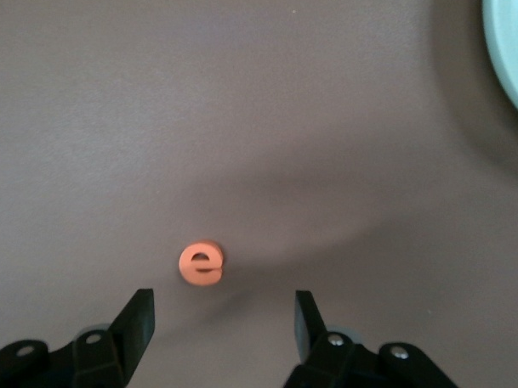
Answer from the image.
Question: Estimate the straight-line distance from the gripper tips to the blue plate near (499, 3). Answer in cm. Roughly is fine. Return JSON.
Answer: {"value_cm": 20}

